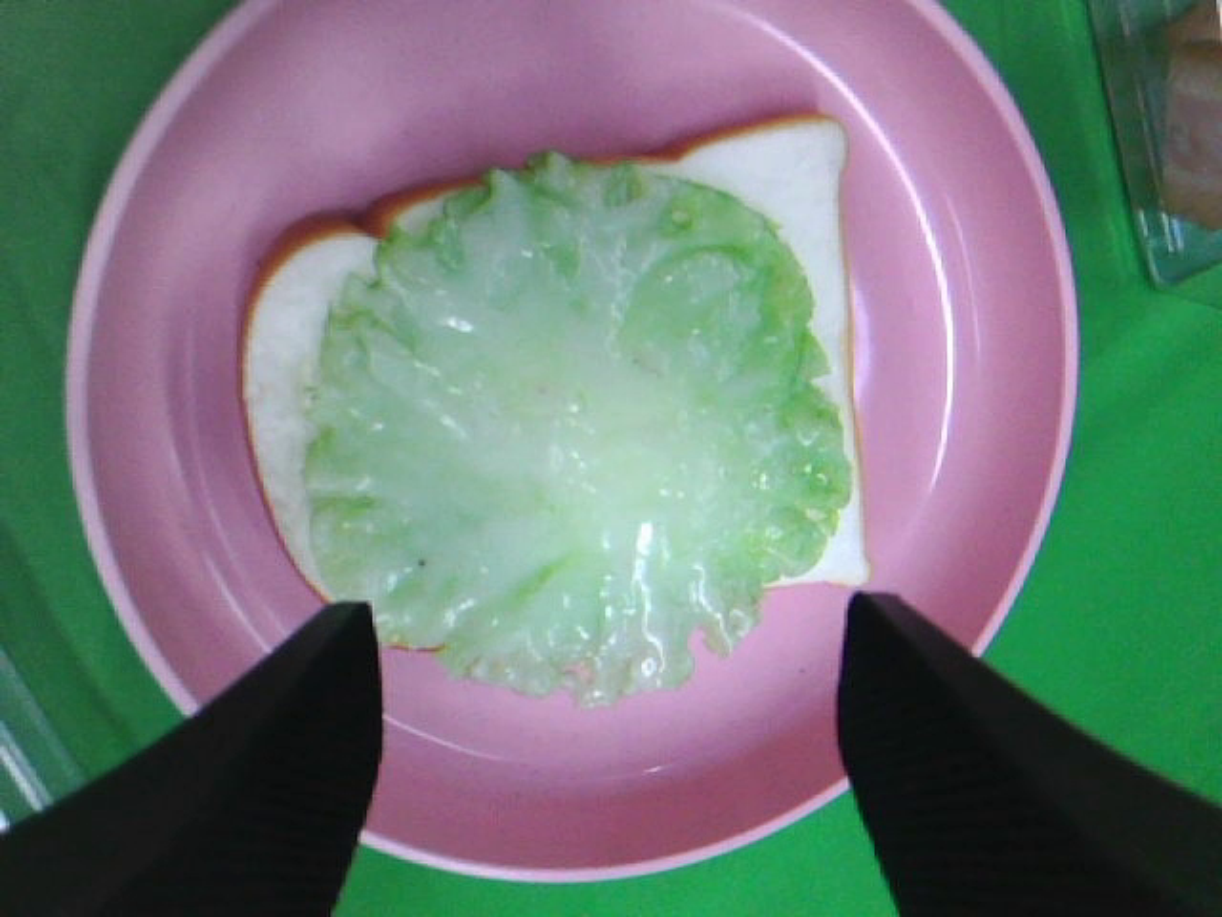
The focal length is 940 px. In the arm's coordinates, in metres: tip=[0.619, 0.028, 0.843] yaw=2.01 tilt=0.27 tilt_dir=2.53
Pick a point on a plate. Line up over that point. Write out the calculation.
Plate: pixel (319, 106)
Spot straight below the gripper: (510, 484)
Error right in the picture ≈ -0.034 m
Error up in the picture ≈ 0.074 m
Picture right, in the arm's axes = (cos(yaw), sin(yaw)) = (cos(2.01), sin(2.01)) = (-0.425, 0.905)
Picture up, in the arm's axes = (-sin(yaw), cos(yaw)) = (-0.905, -0.425)
Move = error right × picture right + error up × picture up = -0.034 × (-0.425, 0.905) + 0.074 × (-0.905, -0.425) = (-0.053, -0.062) m
Goal = tip + move = (0.619, 0.028) + (-0.053, -0.062) = (0.566, -0.034) m
Distance to move = √((-0.053)² + (-0.062)²) = 0.082 m
Already lined up (within 0.02 m)? 0.082 ≥ 0.02, so no
